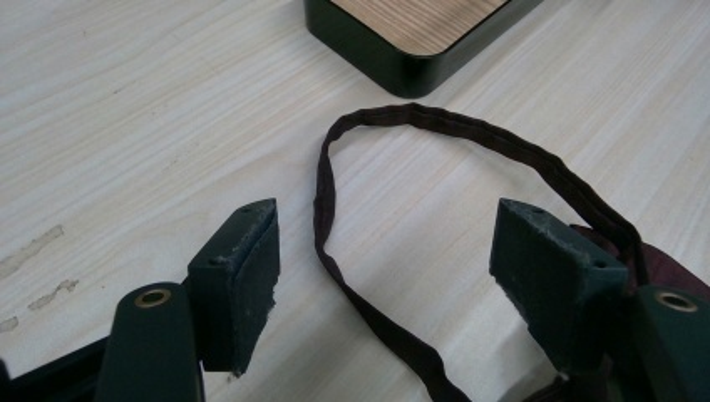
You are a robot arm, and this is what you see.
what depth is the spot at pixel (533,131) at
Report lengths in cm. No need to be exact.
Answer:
Roughly 20 centimetres.
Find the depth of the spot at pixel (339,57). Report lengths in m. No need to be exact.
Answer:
Roughly 0.21 metres.
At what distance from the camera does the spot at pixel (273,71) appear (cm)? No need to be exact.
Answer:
Roughly 21 centimetres.
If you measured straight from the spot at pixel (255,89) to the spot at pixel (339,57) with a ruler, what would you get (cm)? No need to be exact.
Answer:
Roughly 5 centimetres.
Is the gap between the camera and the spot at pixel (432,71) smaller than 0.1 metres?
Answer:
Nope.
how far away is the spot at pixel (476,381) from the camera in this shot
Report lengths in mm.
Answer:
Roughly 141 millimetres.
